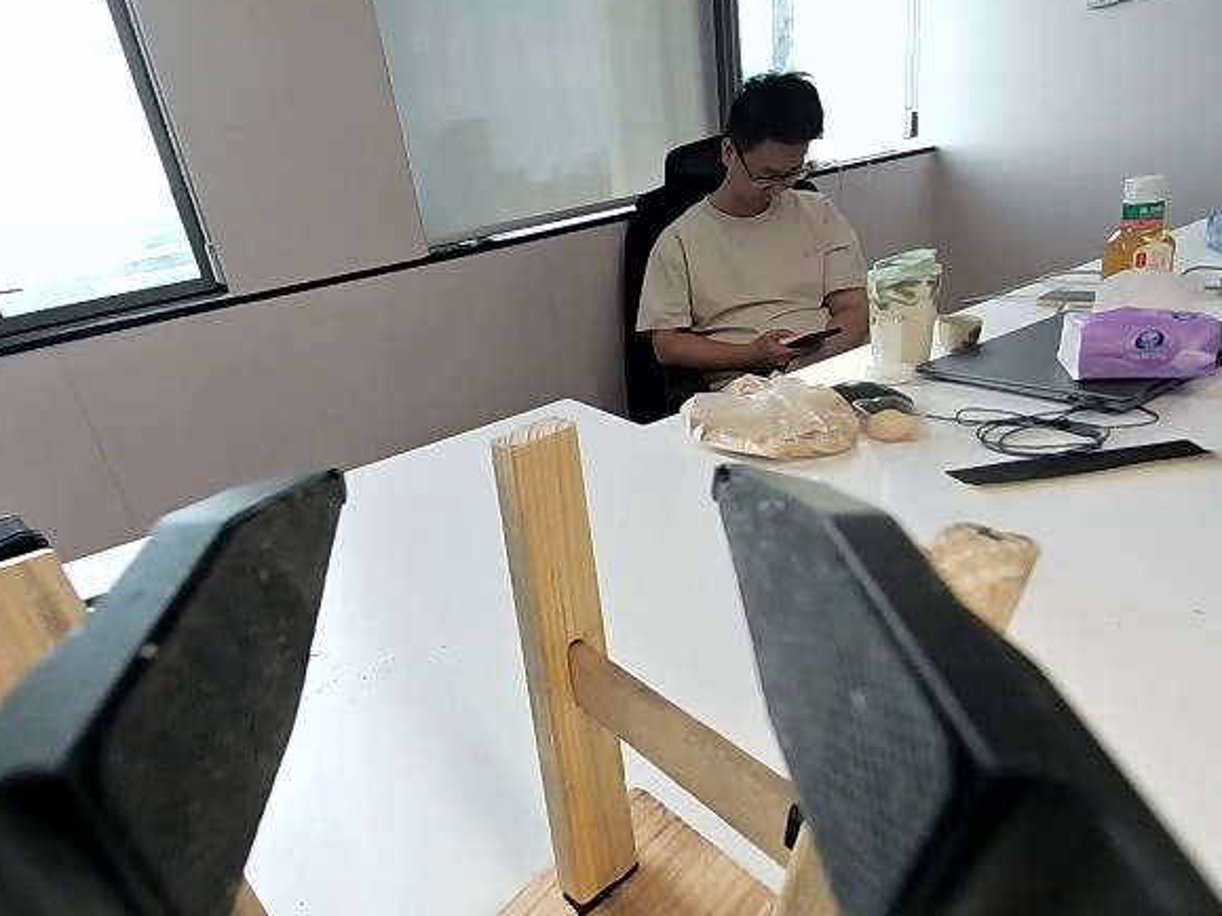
What length does the cup have in mm?
Answer:
about 146 millimeters
What's the z-distance of the cup from the camera in mm?
Answer:
about 836 millimeters
What's the depth to the tissue box in mm?
Answer:
about 664 millimeters
Find the distance between the bottle and the camera. I need it in mm.
Answer:
about 747 millimeters
